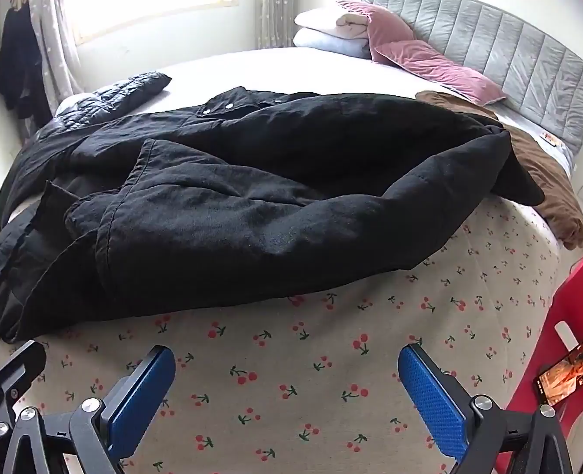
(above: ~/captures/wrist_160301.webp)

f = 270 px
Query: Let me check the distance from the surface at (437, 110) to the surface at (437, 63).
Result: ~1247 mm
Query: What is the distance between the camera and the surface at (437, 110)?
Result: ~211 mm
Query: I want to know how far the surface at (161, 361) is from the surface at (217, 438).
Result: ~89 mm
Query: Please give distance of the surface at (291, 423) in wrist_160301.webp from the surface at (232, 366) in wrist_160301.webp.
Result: ~59 mm
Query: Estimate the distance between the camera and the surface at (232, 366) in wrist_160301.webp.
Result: ~173 mm
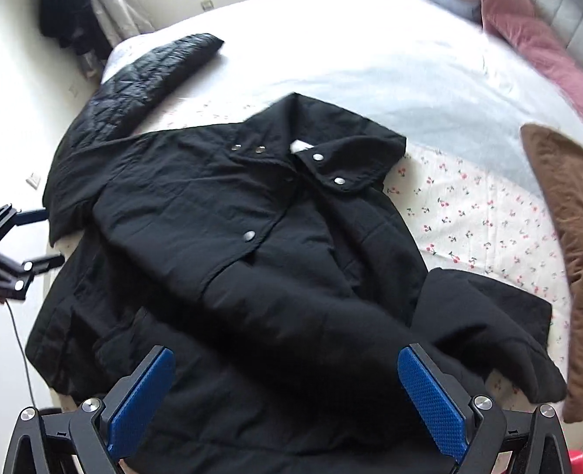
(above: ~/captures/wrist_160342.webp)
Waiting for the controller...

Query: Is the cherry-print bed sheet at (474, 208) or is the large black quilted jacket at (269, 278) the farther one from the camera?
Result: the cherry-print bed sheet
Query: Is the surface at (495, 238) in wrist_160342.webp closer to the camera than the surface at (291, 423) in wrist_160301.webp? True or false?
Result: false
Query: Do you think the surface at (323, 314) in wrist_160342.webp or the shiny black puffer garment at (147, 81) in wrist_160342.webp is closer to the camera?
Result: the surface at (323, 314) in wrist_160342.webp
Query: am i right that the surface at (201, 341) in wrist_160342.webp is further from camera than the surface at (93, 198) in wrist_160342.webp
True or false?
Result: false
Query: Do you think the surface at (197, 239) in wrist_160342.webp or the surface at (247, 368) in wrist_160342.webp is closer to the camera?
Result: the surface at (247, 368) in wrist_160342.webp
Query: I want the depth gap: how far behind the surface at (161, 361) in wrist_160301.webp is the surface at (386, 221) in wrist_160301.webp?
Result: ~39 mm
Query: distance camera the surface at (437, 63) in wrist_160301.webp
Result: ~996 mm
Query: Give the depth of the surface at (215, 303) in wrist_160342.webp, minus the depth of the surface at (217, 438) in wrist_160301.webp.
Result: 87 mm
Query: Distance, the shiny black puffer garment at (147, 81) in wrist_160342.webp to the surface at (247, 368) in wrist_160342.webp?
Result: ~657 mm
